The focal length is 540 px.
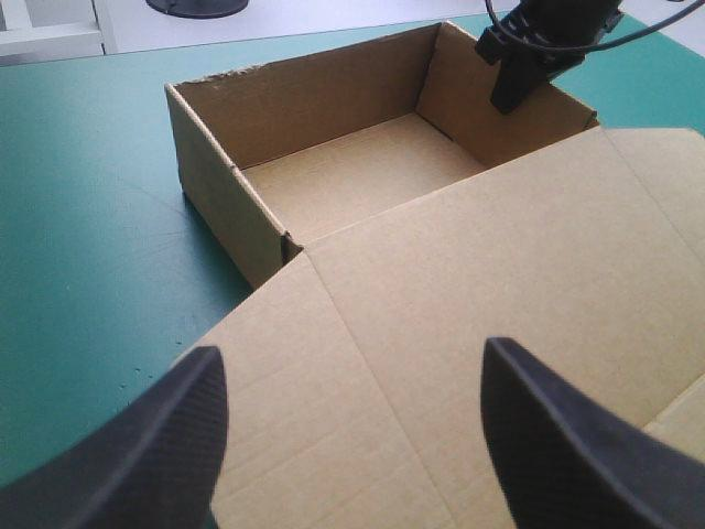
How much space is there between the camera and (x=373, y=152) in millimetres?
535

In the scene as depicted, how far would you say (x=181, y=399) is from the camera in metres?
0.093

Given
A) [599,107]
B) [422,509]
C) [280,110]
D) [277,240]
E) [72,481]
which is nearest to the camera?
[72,481]

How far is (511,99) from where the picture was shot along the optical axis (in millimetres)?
468

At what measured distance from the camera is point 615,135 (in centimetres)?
40.4

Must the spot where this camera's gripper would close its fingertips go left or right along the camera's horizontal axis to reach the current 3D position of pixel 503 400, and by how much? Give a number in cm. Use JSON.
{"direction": "right", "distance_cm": 2.8}

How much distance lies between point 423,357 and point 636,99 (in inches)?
21.90

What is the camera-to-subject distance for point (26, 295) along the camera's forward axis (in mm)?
377

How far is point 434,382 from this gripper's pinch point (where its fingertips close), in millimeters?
143

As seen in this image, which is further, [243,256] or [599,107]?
[599,107]

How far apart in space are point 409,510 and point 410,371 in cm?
5.8

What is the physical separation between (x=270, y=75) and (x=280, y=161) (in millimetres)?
94

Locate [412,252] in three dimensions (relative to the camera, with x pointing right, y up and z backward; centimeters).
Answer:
(3.5, -0.8, -29.5)

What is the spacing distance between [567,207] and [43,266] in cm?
36.4

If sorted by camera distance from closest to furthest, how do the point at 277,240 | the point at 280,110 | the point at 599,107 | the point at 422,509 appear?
1. the point at 422,509
2. the point at 277,240
3. the point at 280,110
4. the point at 599,107

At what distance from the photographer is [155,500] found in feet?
0.267

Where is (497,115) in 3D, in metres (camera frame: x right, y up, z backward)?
(0.138, 0.113, -0.505)

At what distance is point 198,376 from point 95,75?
0.568 meters

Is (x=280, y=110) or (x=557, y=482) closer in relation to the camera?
(x=557, y=482)

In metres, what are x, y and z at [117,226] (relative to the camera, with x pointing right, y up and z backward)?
(-0.181, 0.009, -0.430)

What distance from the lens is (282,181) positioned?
490 millimetres

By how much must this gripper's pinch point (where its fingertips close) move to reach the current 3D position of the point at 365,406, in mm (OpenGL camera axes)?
(6, -42, -118)

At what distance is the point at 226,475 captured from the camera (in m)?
0.211

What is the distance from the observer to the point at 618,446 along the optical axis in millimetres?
75

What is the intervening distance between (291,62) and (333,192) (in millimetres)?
116

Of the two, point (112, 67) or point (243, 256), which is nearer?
point (243, 256)

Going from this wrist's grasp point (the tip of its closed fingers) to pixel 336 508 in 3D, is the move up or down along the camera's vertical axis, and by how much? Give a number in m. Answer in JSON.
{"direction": "down", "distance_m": 0.073}
